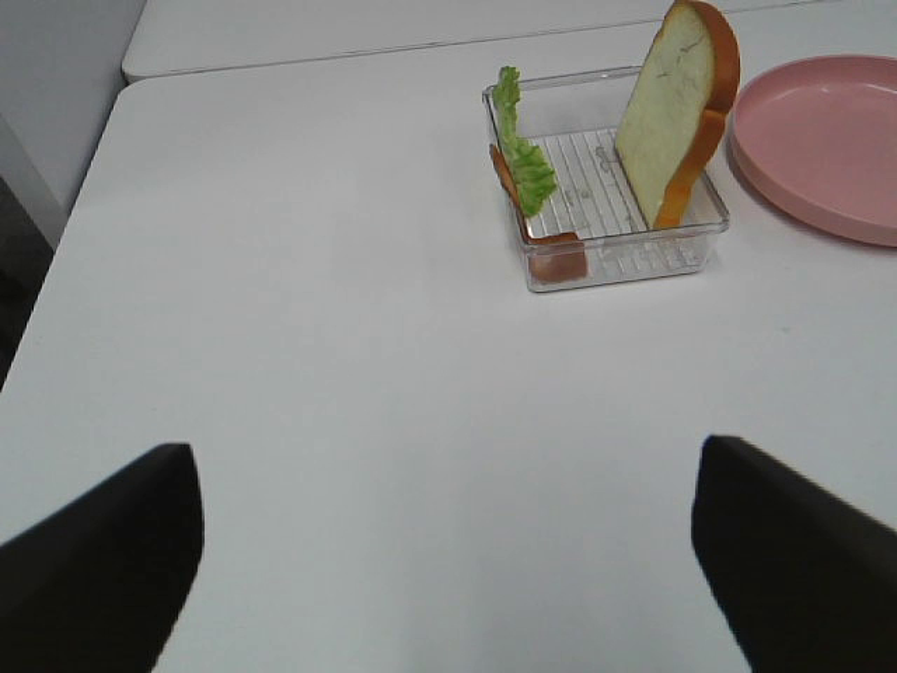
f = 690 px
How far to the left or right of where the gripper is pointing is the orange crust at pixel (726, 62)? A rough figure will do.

right 17 centimeters

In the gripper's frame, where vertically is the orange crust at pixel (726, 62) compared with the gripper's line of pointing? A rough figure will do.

up 6 centimeters

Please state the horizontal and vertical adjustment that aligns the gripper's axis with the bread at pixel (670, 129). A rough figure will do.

right 16 centimeters; up 2 centimeters

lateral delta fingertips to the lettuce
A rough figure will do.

right 7 centimeters

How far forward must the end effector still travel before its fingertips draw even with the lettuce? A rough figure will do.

40 centimeters

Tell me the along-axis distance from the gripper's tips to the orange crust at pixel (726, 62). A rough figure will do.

33 centimeters

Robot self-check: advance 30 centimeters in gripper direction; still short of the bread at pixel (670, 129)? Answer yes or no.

yes

